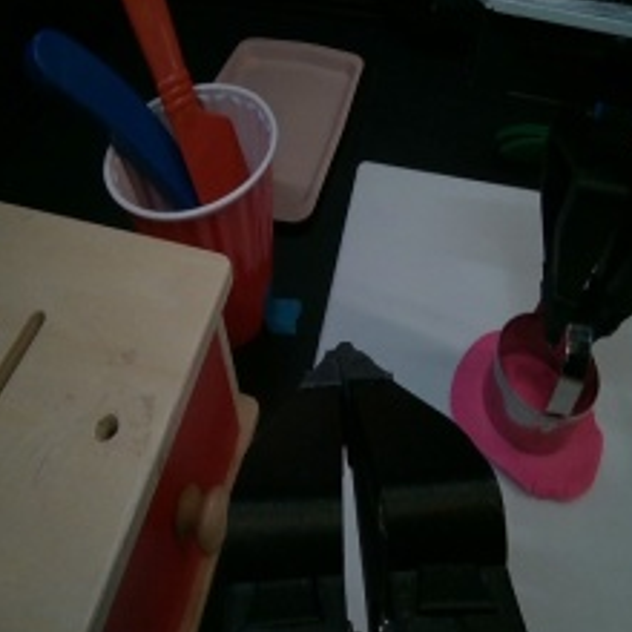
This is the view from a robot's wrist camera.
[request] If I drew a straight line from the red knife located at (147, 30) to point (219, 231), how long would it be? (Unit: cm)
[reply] Close to 9.9cm.
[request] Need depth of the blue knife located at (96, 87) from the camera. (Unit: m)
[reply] Somewhere near 0.234m.
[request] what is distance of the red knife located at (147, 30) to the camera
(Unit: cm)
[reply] Around 25.1cm.
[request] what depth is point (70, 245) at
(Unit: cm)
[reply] Point (70, 245) sits about 21.7cm away.
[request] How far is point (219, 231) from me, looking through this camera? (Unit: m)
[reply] It's roughly 0.239m from the lens.
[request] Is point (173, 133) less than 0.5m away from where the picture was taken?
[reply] yes
